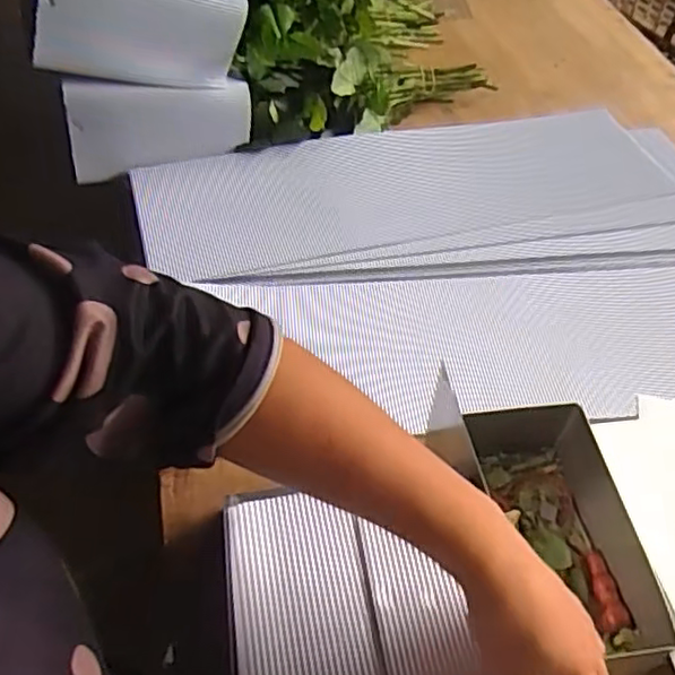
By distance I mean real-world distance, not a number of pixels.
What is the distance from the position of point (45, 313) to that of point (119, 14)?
2.070ft

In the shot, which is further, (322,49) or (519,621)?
(322,49)

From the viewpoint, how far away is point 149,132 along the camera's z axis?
36.02 inches

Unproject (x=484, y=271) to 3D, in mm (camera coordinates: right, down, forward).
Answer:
(176, -78, 836)

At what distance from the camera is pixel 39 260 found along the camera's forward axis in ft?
0.974

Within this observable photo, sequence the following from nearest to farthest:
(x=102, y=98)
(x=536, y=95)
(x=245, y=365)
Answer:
(x=245, y=365)
(x=102, y=98)
(x=536, y=95)

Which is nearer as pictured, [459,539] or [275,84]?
[459,539]

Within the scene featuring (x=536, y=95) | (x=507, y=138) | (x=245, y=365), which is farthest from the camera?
(x=536, y=95)

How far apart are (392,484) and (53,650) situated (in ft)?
0.508

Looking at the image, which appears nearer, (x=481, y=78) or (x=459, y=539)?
(x=459, y=539)

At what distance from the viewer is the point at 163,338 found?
1.065ft

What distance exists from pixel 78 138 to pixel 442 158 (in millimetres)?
475

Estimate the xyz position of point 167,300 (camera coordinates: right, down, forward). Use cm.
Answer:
(-7.7, -1.7, 33.4)

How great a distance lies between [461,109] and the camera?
3.720 feet

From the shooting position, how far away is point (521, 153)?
0.988 m

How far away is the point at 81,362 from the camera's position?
30.3 cm

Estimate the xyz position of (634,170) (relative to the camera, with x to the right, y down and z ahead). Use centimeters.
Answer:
(41.6, -23.4, 96.3)

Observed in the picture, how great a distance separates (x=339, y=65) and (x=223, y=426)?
2.360ft

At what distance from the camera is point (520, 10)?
1479 mm

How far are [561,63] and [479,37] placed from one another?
18.6 cm

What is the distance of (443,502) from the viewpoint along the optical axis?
0.338 meters

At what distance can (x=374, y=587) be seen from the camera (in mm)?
417

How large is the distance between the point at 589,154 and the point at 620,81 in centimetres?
24.6
